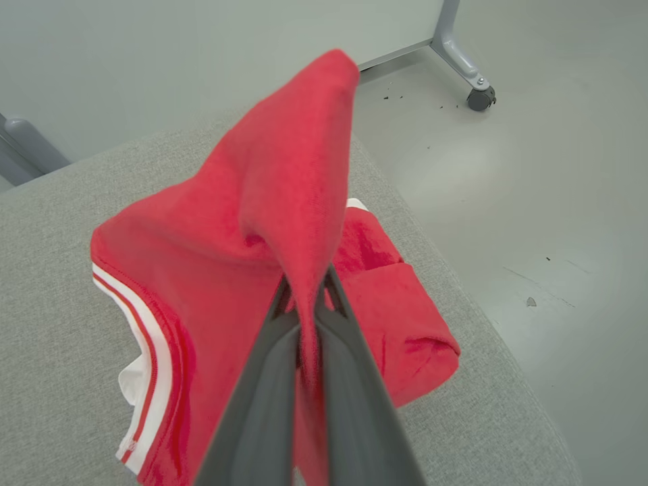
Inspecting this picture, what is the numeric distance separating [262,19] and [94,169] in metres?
0.43

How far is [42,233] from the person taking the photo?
0.27 meters

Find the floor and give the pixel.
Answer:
(574, 169)

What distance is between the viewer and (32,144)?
50.8cm

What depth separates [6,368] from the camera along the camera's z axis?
0.22 metres

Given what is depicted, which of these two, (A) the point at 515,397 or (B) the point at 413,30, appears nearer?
(A) the point at 515,397

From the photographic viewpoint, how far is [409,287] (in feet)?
0.72

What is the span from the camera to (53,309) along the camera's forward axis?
244 mm

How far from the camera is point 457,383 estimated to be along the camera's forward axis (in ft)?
0.83

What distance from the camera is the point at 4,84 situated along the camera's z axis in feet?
1.38

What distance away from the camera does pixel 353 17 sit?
26.61 inches

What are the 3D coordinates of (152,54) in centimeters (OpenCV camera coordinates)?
(-27.5, -30.5, 50.6)

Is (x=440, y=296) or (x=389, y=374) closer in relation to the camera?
(x=389, y=374)

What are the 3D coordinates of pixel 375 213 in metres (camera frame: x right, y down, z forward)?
(0.046, -0.027, 0.309)

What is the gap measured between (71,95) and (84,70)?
0.161 ft

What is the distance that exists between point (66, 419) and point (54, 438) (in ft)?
0.04

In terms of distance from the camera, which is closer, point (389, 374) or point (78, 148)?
point (389, 374)

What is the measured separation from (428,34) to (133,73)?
719mm
